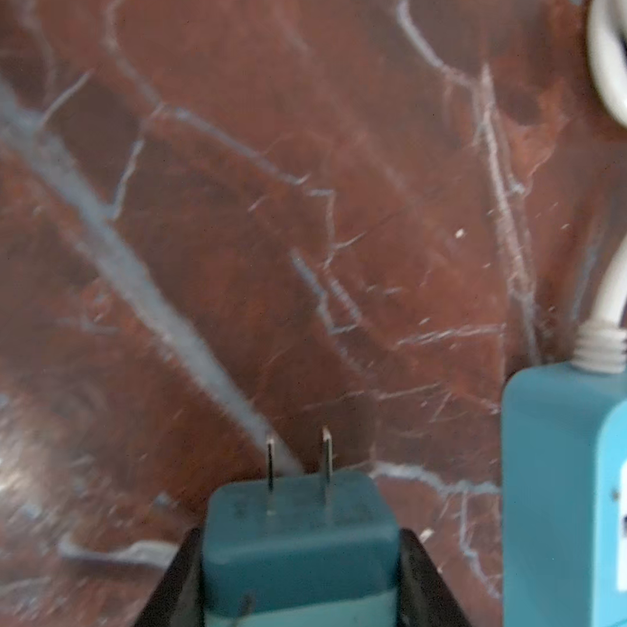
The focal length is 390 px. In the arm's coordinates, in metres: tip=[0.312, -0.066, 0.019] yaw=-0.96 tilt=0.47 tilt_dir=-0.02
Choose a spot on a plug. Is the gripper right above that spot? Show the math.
Plug: pixel (291, 528)
Going straight down, the gripper lands at: (307, 557)
Gap right in the image ~ -0.006 m
Gap up in the image ~ 0.014 m
Image right, in the arm's axes = (cos(yaw), sin(yaw)) = (cos(-0.96), sin(-0.96)) = (0.574, -0.819)
Image up, in the arm's axes = (-sin(yaw), cos(yaw)) = (0.819, 0.574)
Move = gap right * image right + gap up * image up = -0.006 * (0.574, -0.819) + 0.014 * (0.819, 0.574) = (0.008, 0.013) m
Goal = tip + move = (0.312, -0.066) + (0.008, 0.013) = (0.320, -0.053) m
Distance to move = sqrt(0.008**2 + 0.013**2) = 0.015 m
Lined up (within 0.02 m)? 0.015 < 0.02, so yes
